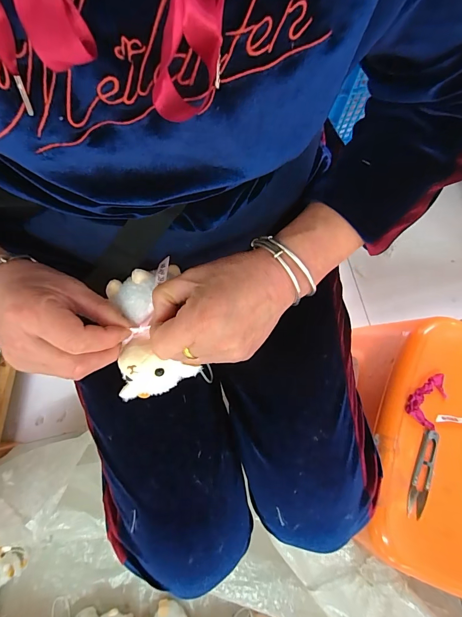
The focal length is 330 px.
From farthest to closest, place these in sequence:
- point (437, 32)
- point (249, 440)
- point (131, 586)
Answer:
point (131, 586)
point (249, 440)
point (437, 32)

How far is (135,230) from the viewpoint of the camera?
300 millimetres

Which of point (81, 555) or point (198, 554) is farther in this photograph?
point (81, 555)

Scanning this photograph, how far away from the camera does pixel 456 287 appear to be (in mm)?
820

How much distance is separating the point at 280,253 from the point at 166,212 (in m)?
0.109

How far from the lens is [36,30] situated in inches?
5.46

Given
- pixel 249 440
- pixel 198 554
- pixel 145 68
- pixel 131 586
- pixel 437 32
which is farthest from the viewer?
pixel 131 586

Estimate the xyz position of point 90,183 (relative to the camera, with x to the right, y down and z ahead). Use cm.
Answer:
(-10.0, -8.9, 24.0)

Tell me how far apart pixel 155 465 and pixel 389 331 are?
0.387 m

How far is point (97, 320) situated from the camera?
0.269 m

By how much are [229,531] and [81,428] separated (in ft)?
1.778

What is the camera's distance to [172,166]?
0.805 feet

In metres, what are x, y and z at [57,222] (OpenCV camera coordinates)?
(-0.168, -0.083, 0.325)

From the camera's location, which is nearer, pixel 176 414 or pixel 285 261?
pixel 285 261

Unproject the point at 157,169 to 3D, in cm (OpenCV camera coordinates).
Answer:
(-5.4, -10.1, 24.4)

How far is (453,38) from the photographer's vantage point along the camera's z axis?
22.4 centimetres

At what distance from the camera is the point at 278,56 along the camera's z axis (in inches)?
7.28

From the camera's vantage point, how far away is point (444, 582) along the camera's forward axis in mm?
391

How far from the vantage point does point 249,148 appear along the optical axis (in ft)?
0.805

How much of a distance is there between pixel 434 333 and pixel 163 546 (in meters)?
0.420

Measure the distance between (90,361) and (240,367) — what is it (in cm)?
15.8

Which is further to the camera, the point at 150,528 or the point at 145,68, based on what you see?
the point at 150,528

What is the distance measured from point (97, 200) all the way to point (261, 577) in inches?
23.55
